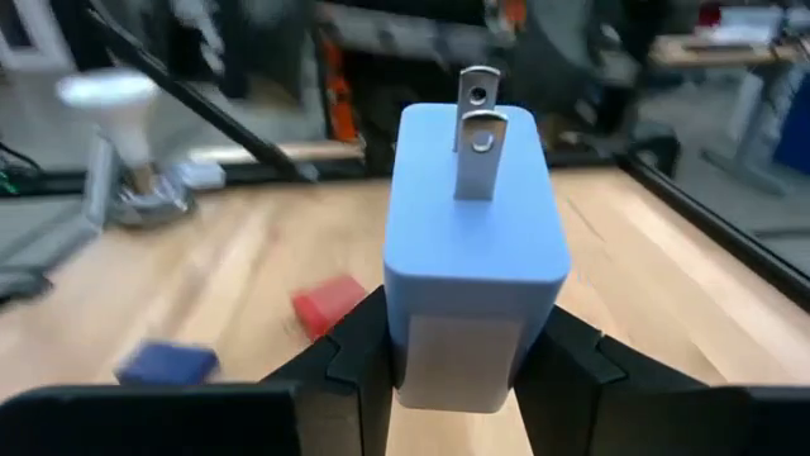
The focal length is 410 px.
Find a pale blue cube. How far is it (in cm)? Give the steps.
Pixel: (471, 208)
Endpoints: (385, 239), (565, 239)
Span in pixels = 565 − 385 = 180 px
Actual span ≈ 2.9 cm
Depth = focal length × actual span ÷ span in pixels = 410 × 2.9 ÷ 180 = 6.6 cm
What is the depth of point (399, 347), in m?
0.078
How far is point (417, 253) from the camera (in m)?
0.063
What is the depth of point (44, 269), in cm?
44.2
